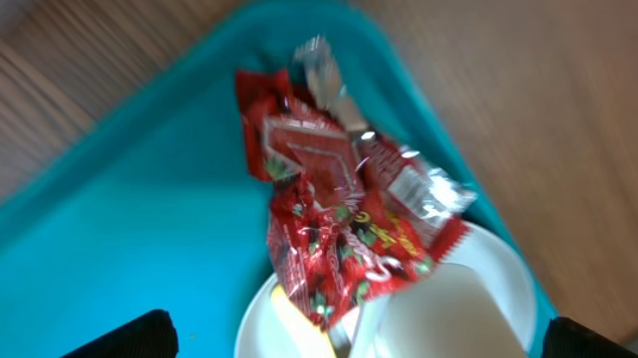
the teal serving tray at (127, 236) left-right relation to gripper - Left
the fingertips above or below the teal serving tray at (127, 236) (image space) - Below
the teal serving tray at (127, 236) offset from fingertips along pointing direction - 98 mm
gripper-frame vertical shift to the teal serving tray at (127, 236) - Down by 35 mm
